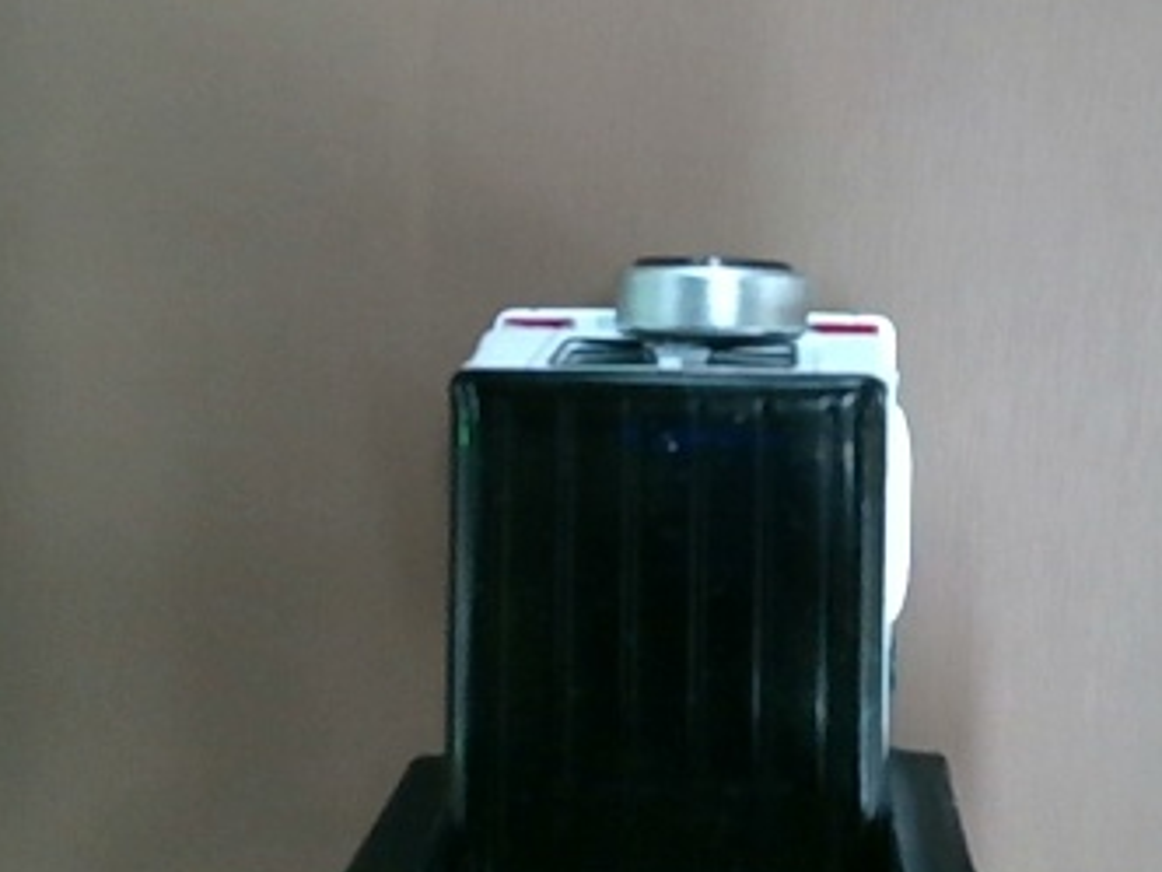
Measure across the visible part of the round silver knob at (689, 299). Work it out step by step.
Physical size ~ 1.9 cm
Edge pixels: (617, 299), (806, 299)
Size in the image = 806 - 617 = 189 px
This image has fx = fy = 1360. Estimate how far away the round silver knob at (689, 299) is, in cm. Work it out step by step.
Distance = focal length * physical size / size in the image = 1360 * 1.9 / 189 = 13.7 cm
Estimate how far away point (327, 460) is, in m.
0.177
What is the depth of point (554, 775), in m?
0.130
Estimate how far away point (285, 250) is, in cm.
17.7
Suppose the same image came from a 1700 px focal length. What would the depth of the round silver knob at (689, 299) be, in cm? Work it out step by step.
Distance = focal length * physical size / size in the image = 1700 * 1.9 / 189 = 17.1 cm
